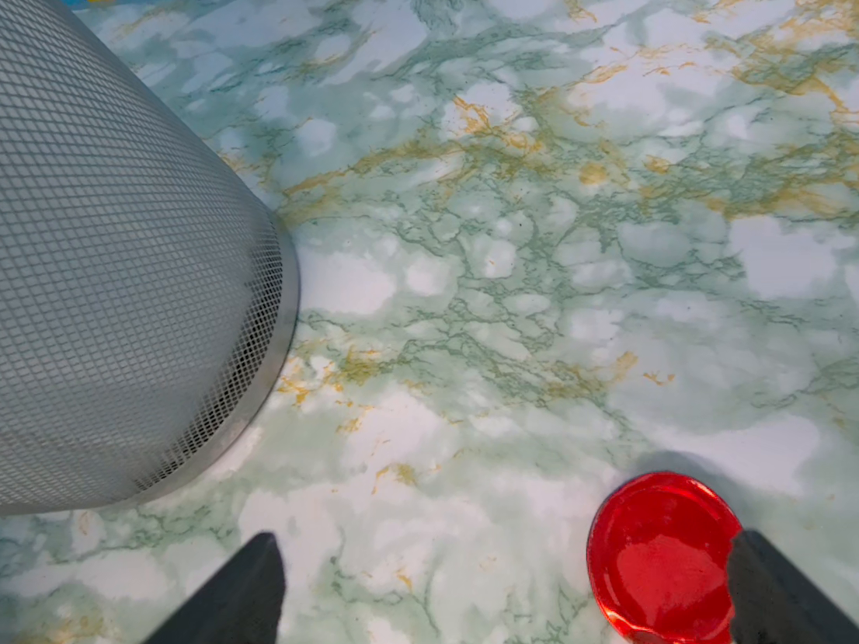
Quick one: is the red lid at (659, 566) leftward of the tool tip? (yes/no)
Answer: no
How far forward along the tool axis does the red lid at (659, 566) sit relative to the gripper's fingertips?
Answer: 0.069 m
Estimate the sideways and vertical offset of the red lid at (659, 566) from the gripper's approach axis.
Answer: right 0.063 m, then down 0.099 m
